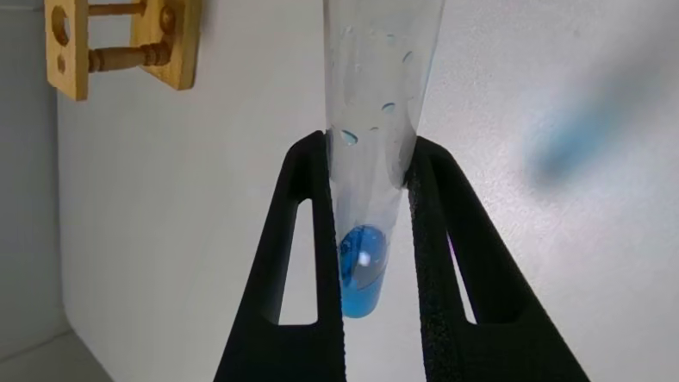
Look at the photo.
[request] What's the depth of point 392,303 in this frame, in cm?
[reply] 31.8 centimetres.
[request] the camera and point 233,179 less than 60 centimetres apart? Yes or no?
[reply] Yes.
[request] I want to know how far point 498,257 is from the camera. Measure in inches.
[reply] 3.7 inches, roughly.
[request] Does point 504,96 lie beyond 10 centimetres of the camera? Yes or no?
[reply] Yes.
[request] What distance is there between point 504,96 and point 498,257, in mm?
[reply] Just about 165 millimetres.
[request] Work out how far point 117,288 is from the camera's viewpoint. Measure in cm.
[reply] 57.0 centimetres.
